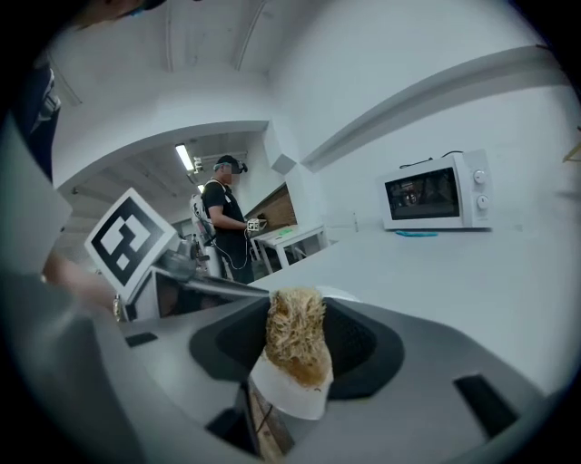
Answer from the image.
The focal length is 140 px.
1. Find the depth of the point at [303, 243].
approximately 189.5 centimetres
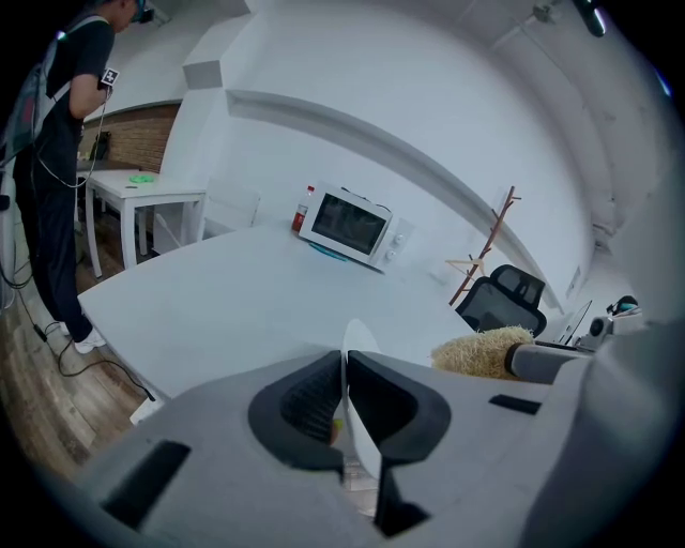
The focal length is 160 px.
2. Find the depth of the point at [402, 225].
approximately 61.7 centimetres
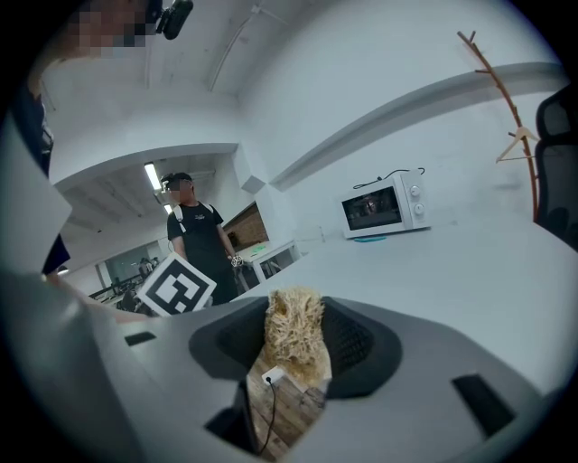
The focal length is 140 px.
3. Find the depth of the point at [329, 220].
approximately 135.3 centimetres
